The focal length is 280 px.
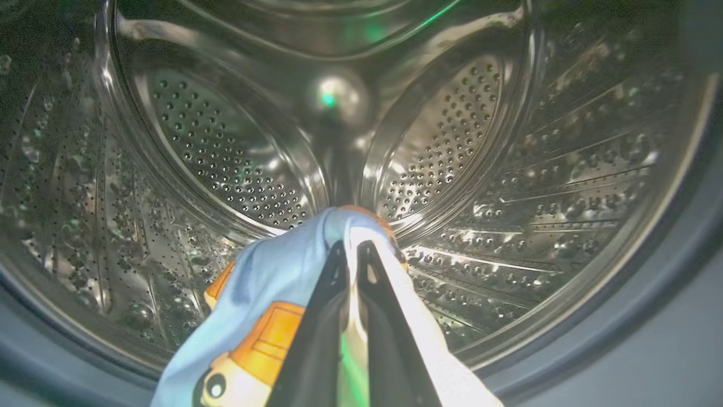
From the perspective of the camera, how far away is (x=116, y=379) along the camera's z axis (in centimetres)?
16.1

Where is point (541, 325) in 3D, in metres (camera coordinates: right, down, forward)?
(0.120, 0.086, 0.180)

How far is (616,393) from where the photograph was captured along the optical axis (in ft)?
0.422

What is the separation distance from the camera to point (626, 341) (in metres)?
0.134

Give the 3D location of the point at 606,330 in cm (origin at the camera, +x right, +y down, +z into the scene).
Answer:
(13.3, 7.3, 14.4)

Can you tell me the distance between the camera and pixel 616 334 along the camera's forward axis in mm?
139

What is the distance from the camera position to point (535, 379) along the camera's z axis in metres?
0.167

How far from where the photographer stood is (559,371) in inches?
6.22

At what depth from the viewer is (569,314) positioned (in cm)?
16.6

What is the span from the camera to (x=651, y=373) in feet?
0.389

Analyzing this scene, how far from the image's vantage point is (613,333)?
0.141m

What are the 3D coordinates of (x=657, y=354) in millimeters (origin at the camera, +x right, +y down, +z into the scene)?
(137, 73, 119)
